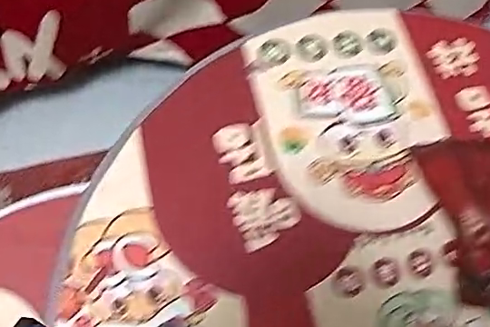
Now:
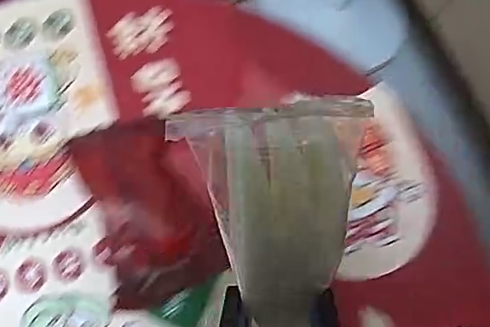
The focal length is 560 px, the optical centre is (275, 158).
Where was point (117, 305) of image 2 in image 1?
[462, 303]
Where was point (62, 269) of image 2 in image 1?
[414, 267]
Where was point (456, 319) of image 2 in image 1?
out of view
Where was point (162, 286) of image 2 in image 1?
out of view
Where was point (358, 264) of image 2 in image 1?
out of view
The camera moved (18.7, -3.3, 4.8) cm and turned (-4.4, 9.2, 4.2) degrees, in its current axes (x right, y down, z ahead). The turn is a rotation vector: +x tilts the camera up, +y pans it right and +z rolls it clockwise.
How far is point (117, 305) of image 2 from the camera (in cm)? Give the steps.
In image 1: (462, 303)
Lens distortion: too large to triangulate
Depth by eye ≈ 36.0 cm
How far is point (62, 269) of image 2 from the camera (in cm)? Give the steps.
In image 1: (414, 267)
Lens distortion: too large to triangulate
Depth by eye ≈ 36.0 cm
